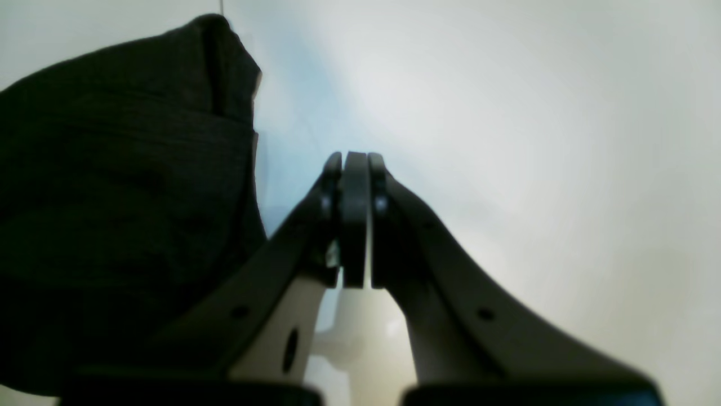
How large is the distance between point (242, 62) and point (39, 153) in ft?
0.49

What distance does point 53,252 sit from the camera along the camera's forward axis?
20.5 cm

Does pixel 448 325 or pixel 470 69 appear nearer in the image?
pixel 448 325

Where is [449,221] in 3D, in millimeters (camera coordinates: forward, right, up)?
(194, 55, -12)

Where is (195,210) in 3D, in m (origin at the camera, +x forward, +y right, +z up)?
(0.199, -0.107, -0.005)

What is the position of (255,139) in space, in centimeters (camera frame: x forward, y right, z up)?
(19.6, -6.7, 4.1)

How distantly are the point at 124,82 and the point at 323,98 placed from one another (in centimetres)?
12.9

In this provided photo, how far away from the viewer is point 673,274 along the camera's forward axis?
0.613 ft

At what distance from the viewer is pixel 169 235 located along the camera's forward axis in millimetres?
201

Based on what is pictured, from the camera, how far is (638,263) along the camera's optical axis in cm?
18.8

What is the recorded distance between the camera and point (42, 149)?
0.20 metres

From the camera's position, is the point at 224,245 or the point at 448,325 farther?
the point at 224,245

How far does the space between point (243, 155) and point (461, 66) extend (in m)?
0.15

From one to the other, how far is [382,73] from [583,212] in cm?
15.0

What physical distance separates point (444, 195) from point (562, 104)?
0.09 m

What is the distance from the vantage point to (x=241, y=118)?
19.5cm

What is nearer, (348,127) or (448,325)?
(448,325)

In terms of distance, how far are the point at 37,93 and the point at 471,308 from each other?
11.35 inches

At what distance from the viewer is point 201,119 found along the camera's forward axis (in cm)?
19.5

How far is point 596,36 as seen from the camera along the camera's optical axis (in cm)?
18.2

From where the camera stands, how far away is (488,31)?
0.607 feet
